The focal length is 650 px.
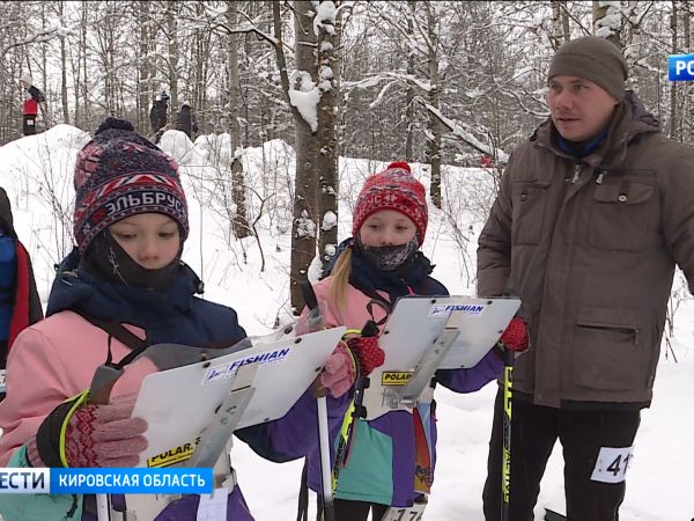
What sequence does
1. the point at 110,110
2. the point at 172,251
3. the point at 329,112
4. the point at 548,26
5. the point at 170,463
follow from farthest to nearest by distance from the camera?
the point at 110,110, the point at 548,26, the point at 329,112, the point at 172,251, the point at 170,463

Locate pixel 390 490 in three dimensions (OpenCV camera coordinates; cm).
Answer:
(15, 80, 223)

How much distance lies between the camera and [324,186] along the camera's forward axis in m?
5.60

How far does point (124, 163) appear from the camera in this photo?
5.44 ft

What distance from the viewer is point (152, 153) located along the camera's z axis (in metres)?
1.73

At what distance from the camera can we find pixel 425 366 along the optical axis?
210 cm

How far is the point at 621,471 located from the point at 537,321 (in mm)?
611

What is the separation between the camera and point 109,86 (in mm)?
25713

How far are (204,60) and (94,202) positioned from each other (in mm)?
18274

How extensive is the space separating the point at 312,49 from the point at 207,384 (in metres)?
4.93

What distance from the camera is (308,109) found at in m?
5.44

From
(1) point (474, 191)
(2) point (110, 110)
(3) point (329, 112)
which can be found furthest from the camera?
(2) point (110, 110)

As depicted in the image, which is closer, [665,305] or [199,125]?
[665,305]

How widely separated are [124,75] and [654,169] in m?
27.1

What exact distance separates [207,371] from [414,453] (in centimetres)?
128

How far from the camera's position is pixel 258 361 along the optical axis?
133 centimetres

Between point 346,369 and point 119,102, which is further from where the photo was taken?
point 119,102

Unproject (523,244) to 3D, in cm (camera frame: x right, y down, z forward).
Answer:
(68, -6, 247)

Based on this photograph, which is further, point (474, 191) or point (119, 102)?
point (119, 102)

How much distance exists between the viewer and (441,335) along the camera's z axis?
203 cm

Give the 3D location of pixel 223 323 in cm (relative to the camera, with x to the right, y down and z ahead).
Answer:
(-34, 17, 179)

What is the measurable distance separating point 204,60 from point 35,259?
1074 centimetres

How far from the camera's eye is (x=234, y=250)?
10258 millimetres
